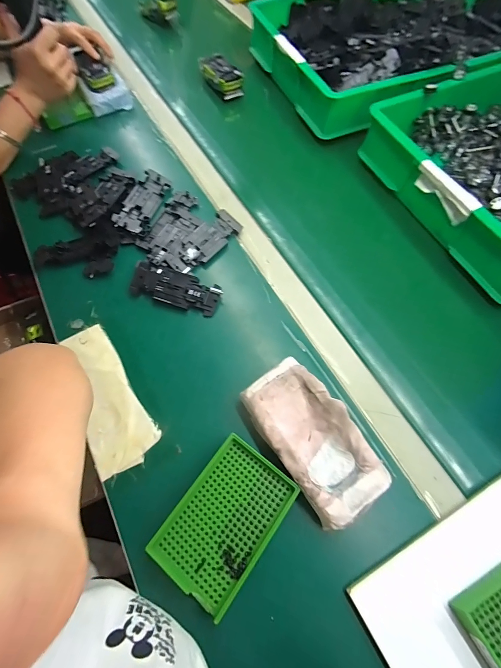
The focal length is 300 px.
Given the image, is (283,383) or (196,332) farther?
(196,332)

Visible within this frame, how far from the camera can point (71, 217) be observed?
47.2 centimetres

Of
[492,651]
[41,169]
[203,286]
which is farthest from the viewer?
[41,169]

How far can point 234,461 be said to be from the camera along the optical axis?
333mm

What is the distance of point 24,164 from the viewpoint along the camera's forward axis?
542mm

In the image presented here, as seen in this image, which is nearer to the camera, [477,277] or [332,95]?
[477,277]

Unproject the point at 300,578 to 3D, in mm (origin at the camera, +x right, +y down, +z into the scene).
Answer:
(48, 242, 302)

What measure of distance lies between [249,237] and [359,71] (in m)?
0.40

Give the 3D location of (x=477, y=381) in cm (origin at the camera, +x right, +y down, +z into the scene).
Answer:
(35.3, 7.6, 50.1)

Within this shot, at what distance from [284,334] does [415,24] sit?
76.7 centimetres

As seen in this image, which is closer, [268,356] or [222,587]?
[222,587]

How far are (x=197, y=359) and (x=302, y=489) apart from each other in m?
0.19

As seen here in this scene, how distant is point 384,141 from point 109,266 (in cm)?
47.3

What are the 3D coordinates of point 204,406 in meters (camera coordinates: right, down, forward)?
(-0.058, 0.089, 0.368)

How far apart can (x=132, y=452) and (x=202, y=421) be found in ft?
0.28

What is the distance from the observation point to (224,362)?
0.39m

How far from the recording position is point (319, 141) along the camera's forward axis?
1.966 feet

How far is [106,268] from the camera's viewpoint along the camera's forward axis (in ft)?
1.46

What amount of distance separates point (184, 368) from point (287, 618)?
0.27 meters

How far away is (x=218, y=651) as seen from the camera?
0.27m

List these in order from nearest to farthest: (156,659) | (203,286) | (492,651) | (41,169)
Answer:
(156,659)
(492,651)
(203,286)
(41,169)

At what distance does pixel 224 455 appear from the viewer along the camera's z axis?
1.098 ft

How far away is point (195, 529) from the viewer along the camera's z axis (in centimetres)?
30.5
